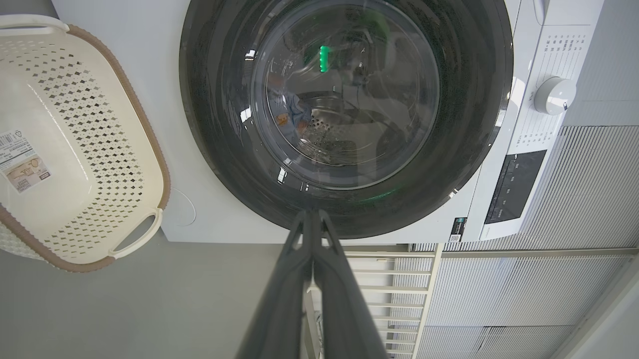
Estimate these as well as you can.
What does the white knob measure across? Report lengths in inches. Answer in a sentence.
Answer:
A grasp on the white knob requires a jaw opening of about 1.9 inches.
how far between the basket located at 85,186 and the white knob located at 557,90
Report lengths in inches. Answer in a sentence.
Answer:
Taking depth into account, the basket located at 85,186 and the white knob located at 557,90 are 29.6 inches apart.
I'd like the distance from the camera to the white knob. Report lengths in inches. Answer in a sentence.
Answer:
Looking through the camera, the white knob is about 12.4 inches away.
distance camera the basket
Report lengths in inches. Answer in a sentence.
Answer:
The distance between the camera and the basket comes out to 16.2 inches.
